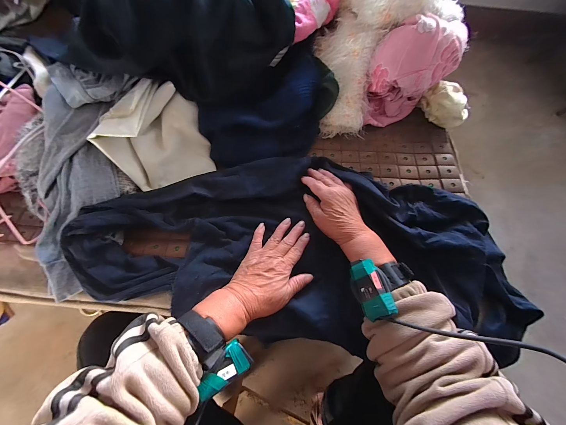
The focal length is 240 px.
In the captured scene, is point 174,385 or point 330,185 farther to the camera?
point 330,185

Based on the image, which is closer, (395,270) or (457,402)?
(457,402)

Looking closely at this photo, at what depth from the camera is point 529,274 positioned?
101.9 cm

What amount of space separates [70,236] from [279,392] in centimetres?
80.6

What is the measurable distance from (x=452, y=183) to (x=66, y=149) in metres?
0.679

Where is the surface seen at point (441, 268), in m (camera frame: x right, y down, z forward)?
(0.244, 0.086, 0.367)

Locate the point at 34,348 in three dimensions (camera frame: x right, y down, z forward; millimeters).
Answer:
(-873, 478, 839)

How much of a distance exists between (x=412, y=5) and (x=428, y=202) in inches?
13.93

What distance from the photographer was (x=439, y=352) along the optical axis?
0.268 meters

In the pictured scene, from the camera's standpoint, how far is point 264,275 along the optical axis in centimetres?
34.9

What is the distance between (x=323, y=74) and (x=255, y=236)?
1.125ft

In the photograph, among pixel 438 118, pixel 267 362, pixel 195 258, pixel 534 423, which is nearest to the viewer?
pixel 534 423

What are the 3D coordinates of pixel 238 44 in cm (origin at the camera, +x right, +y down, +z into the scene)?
(-7.8, -29.3, 41.8)

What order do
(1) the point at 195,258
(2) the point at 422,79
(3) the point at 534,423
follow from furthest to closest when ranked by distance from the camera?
(2) the point at 422,79 → (1) the point at 195,258 → (3) the point at 534,423

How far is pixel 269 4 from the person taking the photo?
0.408 meters

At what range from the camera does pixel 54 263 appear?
0.361 metres

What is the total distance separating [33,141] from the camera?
409 mm

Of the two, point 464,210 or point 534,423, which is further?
point 464,210

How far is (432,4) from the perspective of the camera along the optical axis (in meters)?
0.431

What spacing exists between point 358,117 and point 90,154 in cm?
49.1

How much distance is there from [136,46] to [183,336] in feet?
1.409

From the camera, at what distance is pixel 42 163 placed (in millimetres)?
389

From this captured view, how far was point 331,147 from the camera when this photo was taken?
0.498m
